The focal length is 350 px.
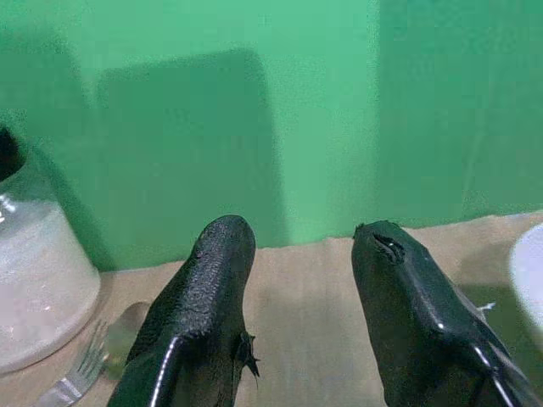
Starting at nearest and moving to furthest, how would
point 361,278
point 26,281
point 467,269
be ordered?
point 361,278 < point 26,281 < point 467,269

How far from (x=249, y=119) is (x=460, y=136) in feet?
0.594

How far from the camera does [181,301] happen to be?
63 mm

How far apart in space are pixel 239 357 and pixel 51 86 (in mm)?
262

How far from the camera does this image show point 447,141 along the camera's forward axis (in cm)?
29.8

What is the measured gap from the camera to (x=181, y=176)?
0.296 meters

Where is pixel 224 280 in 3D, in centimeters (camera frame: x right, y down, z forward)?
(-1.0, 1.5, 6.8)

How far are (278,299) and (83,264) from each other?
0.547 ft

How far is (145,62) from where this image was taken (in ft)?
0.811

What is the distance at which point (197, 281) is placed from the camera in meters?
0.067

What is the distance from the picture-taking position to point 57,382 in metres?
0.253

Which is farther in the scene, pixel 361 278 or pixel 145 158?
pixel 145 158

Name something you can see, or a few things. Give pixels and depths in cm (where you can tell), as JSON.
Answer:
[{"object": "spoon", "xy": [126, 329]}, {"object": "fork", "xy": [77, 375], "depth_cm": 25.6}]

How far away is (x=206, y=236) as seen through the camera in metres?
0.082

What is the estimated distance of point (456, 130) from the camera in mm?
293

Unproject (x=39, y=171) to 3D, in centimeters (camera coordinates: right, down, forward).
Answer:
(-19.1, -2.6, 28.1)

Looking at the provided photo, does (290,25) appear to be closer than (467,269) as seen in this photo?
Yes

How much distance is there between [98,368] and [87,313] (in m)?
0.048
